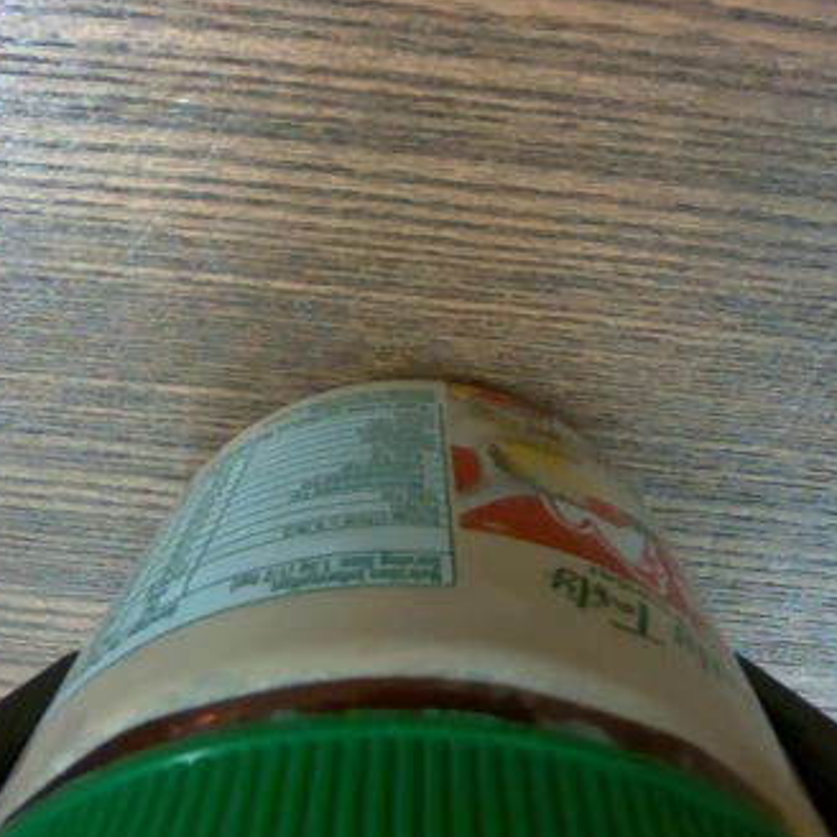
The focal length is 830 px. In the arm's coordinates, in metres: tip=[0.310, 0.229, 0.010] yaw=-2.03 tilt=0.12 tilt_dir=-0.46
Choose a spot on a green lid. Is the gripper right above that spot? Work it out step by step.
Green lid: at (366, 779)
Spot straight below the gripper: (405, 595)
Gap right in the picture ≈ -0.001 m
Gap up in the picture ≈ 0.027 m, after correcting for the viewing angle (in raw pixels, the point is below the landing spot)
Picture right, in the arm's axes = (cos(yaw), sin(yaw)) = (cos(-2.03), sin(-2.03)) = (-0.443, -0.896)
Picture up, in the arm's axes = (-sin(yaw), cos(yaw)) = (0.896, -0.443)
Move = gap right * picture right + gap up * picture up = -0.001 * (-0.443, -0.896) + 0.027 * (0.896, -0.443) = (0.025, -0.011) m
New position = tip + move = (0.310, 0.229) + (0.025, -0.011) = (0.335, 0.218) m
Length of the move = sqrt(0.025^2 + (-0.011)^2) = 0.027 m
Lined up (within 0.02 m)? 0.027 >= 0.02, so no
